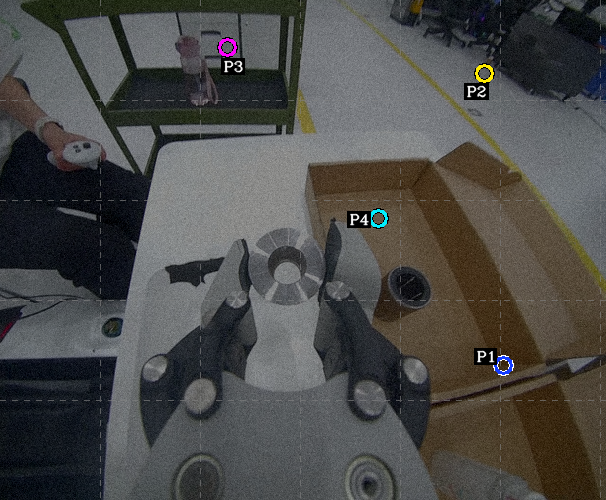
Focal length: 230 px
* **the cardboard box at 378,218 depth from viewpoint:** 37.6 cm
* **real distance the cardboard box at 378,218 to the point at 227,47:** 175.6 cm
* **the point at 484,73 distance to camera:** 221.5 cm
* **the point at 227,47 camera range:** 146.0 cm
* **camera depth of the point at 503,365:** 25.4 cm
